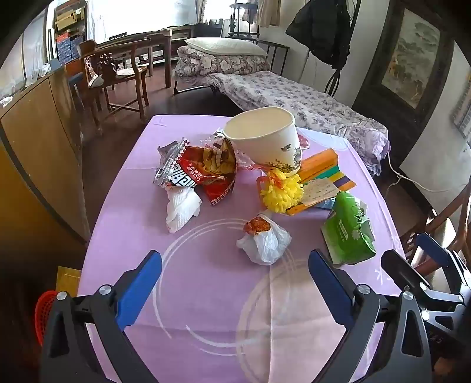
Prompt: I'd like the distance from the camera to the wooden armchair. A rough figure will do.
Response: 793 mm

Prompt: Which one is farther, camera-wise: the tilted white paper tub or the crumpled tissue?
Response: the crumpled tissue

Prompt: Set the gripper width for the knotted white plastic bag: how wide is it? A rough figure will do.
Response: 51 mm

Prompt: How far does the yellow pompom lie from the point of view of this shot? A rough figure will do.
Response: 185 mm

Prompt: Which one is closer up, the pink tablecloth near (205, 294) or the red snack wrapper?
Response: the pink tablecloth

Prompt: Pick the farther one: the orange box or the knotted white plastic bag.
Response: the orange box

